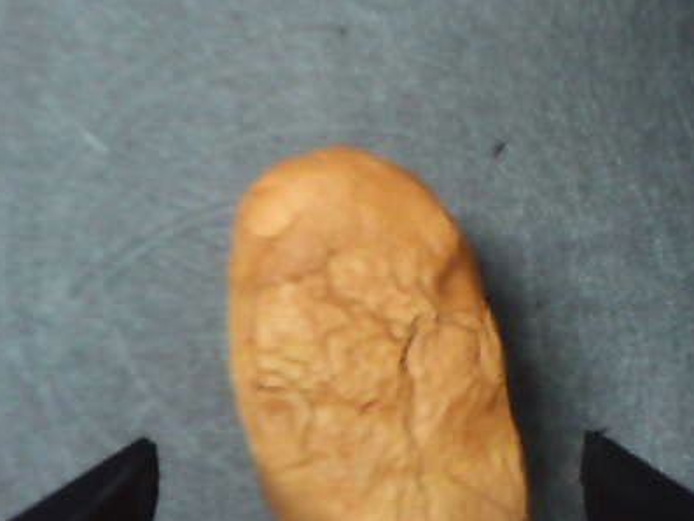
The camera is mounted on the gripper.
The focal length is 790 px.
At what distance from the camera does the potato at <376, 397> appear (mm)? 136 millimetres
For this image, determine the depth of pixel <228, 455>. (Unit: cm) 18.0 centimetres
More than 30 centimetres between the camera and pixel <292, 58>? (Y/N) N
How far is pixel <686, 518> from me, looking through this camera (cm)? 9.1 centimetres
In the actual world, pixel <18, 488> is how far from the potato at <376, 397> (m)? 0.095 metres
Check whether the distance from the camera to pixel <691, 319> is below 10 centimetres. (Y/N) N
